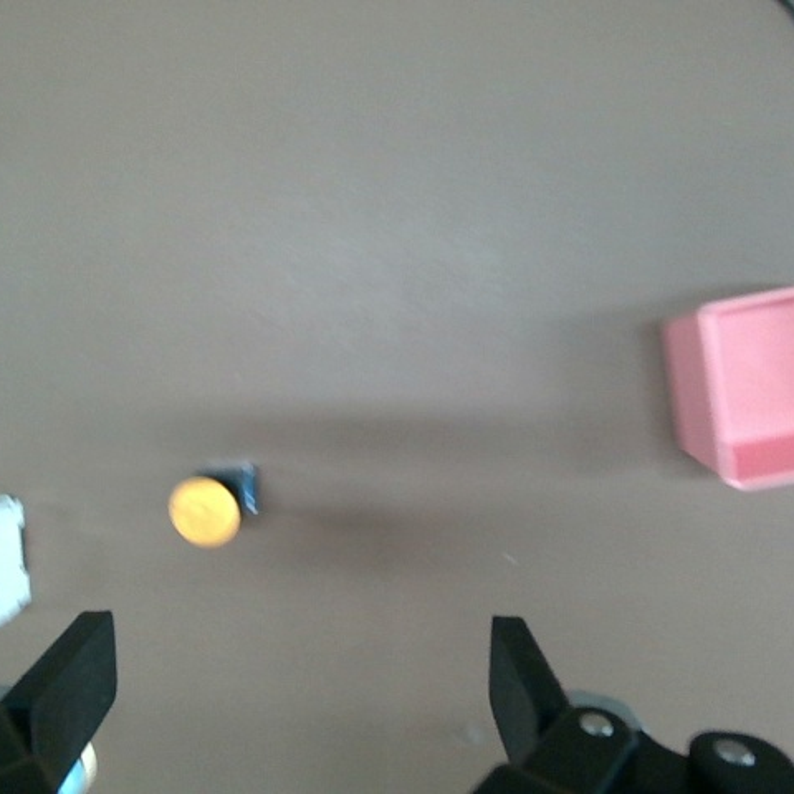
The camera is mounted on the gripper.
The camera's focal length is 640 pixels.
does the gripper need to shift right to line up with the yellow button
no
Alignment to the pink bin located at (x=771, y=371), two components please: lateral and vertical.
I'd say 0.300 m to the right and 0.047 m up.
